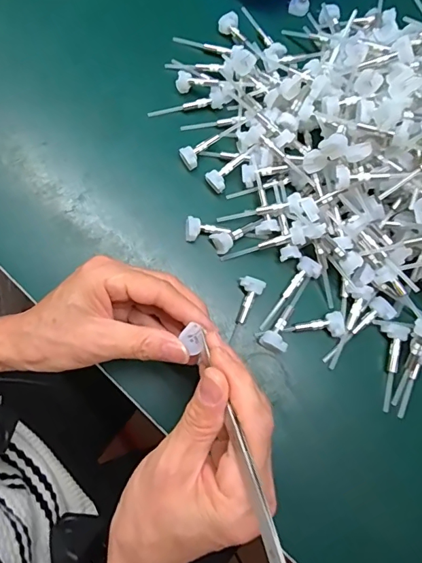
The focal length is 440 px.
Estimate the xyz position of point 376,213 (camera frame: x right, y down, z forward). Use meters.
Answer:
(0.126, -0.054, 0.347)

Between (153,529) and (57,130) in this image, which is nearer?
(153,529)

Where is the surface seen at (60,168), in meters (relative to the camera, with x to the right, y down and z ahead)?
(-0.128, -0.097, 0.352)

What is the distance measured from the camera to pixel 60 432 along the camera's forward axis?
0.445 m

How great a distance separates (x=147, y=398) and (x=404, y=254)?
217 mm

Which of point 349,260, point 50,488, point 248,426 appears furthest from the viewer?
point 50,488

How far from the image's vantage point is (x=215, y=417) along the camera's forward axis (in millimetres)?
238

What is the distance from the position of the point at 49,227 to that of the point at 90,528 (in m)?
0.215

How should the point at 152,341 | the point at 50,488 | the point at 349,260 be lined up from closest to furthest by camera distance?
the point at 152,341, the point at 349,260, the point at 50,488

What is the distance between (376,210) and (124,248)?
0.199m

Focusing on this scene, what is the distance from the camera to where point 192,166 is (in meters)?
0.356

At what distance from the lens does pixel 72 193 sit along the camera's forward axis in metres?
0.346

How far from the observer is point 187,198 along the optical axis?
362 millimetres

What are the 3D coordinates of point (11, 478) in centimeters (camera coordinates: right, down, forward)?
(-16.4, 15.8, 36.1)

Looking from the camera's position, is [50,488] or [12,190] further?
[50,488]

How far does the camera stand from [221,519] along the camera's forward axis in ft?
0.729

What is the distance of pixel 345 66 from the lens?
343 mm

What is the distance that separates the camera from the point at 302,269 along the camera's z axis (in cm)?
35.2

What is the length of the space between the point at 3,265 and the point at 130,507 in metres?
0.197

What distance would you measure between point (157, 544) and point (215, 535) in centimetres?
3.2

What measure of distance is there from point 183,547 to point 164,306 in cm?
12.4

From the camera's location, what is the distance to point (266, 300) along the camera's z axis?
351mm
